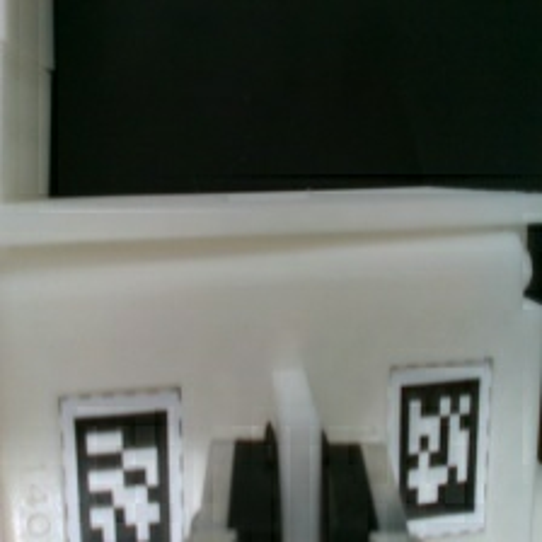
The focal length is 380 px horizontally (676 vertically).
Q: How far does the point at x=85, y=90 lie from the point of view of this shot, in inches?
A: 5.1 in
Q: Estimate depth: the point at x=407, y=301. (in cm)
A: 8.9 cm
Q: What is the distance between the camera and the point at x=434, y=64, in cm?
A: 14.5 cm
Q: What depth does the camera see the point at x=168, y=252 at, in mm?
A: 83 mm
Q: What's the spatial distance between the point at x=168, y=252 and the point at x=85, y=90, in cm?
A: 6.9 cm
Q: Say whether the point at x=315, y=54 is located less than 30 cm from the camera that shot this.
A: yes
